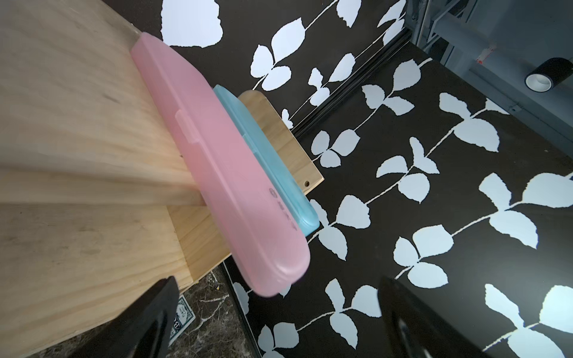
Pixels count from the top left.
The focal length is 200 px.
Query: Estimate the distance from the camera to the surface at (368, 245). (in m) Number only.
Result: 0.605
Query: camera to the surface at (242, 265) longer than camera to the surface at (340, 229)? Reply YES or NO.
Result: NO
Query: please estimate depth for the surface at (322, 62)
(in m) Number only.
Result: 0.568
